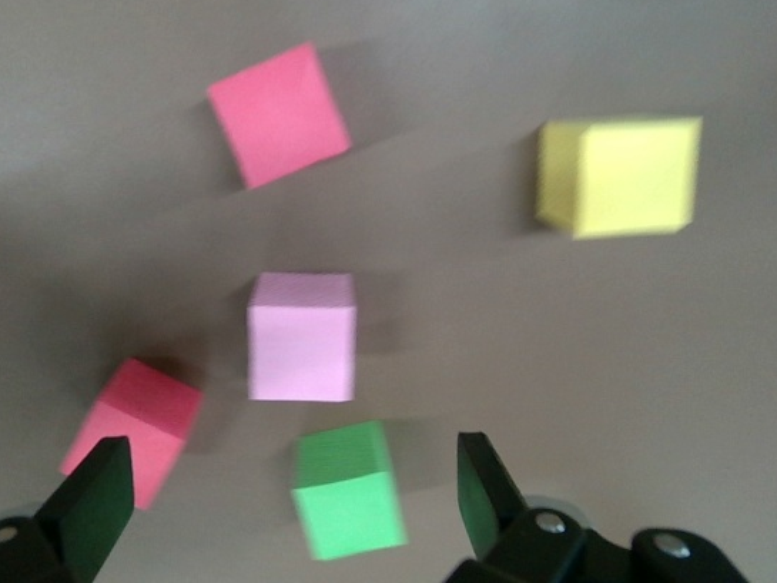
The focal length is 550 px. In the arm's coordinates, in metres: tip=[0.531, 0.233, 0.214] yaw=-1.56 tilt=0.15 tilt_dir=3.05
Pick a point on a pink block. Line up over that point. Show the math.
Pink block: pixel (275, 109)
Going straight down, the gripper lands at: (317, 246)
Error right in the image ≈ -0.019 m
Error up in the image ≈ 0.092 m
Image right, in the arm's axes = (cos(yaw), sin(yaw)) = (cos(-1.56), sin(-1.56)) = (0.011, -1.000)
Image up, in the arm's axes = (-sin(yaw), cos(yaw)) = (1.000, 0.011)
Move = error right × image right + error up × image up = -0.019 × (0.011, -1.000) + 0.092 × (1.000, 0.011) = (0.092, 0.020) m
Goal = tip + move = (0.531, 0.233) + (0.092, 0.020) = (0.623, 0.253) m
Length of the move = √(0.092² + 0.020²) = 0.094 m
Lined up before the move (within 0.02 m)? 0.094 ≥ 0.02, so no
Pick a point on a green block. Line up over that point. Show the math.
Green block: pixel (345, 491)
Going straight down, the gripper lands at: (317, 246)
Error right in the image ≈ 0.017 m
Error up in the image ≈ -0.149 m
Image right, in the arm's axes = (cos(yaw), sin(yaw)) = (cos(-1.56), sin(-1.56)) = (0.011, -1.000)
Image up, in the arm's axes = (-sin(yaw), cos(yaw)) = (1.000, 0.011)
Move = error right × image right + error up × image up = 0.017 × (0.011, -1.000) + (-0.149) × (1.000, 0.011) = (-0.149, -0.019) m
Goal = tip + move = (0.531, 0.233) + (-0.149, -0.019) = (0.382, 0.214) m
Length of the move = √((-0.149)² + (-0.019)²) = 0.150 m
Lined up before the move (within 0.02 m)? 0.150 ≥ 0.02, so no
